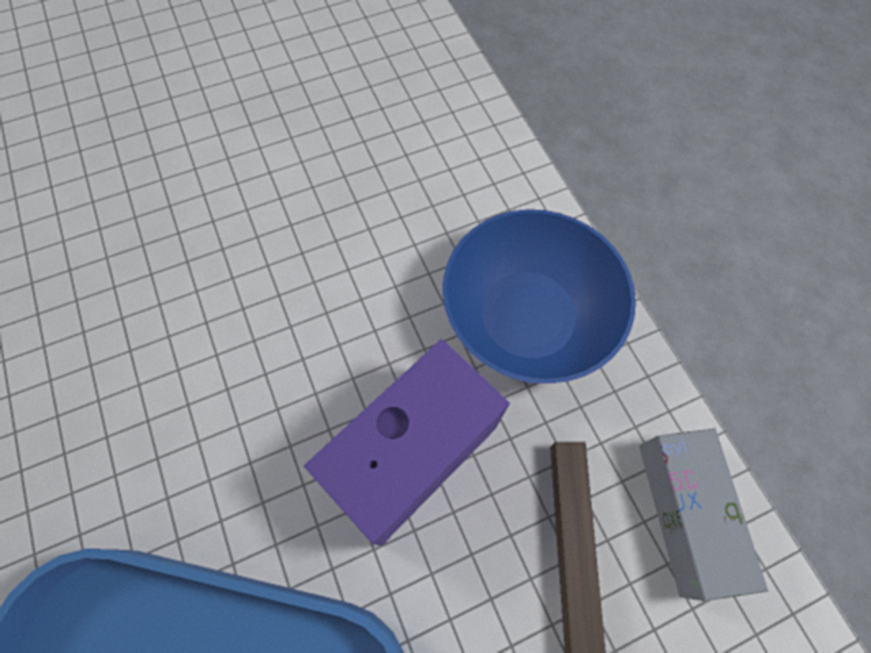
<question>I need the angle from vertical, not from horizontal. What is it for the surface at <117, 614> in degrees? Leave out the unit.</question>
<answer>90</answer>
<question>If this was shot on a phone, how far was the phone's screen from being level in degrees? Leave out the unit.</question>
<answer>23</answer>
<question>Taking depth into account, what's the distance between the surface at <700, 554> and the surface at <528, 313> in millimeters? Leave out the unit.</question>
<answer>178</answer>
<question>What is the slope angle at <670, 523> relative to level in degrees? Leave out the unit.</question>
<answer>90</answer>
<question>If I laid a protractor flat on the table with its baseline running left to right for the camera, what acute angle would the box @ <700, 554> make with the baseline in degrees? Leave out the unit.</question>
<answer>83</answer>
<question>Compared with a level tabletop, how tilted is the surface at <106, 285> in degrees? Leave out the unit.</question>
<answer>0</answer>
